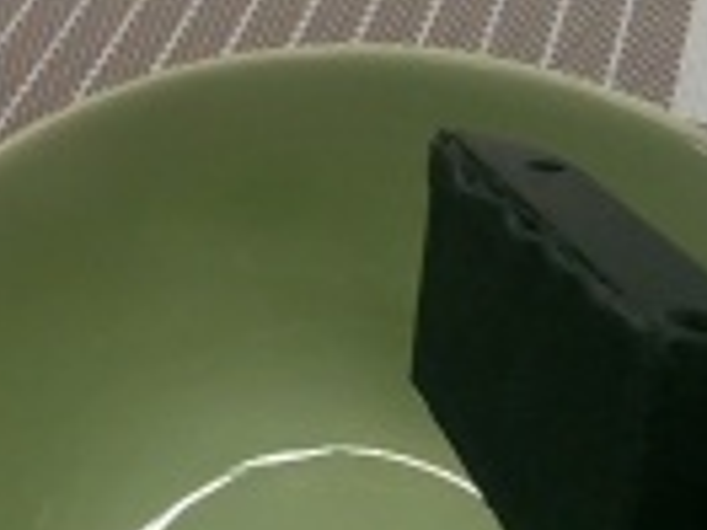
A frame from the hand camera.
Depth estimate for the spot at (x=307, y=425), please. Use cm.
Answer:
Roughly 18.2 cm
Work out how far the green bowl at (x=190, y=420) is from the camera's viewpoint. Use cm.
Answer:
Roughly 17.5 cm
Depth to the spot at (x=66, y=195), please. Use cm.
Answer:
Roughly 14.8 cm
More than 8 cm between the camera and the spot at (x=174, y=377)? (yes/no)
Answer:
Yes
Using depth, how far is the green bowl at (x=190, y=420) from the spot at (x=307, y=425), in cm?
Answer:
Roughly 1.8 cm
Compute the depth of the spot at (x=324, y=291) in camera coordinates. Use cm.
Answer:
Roughly 17.3 cm
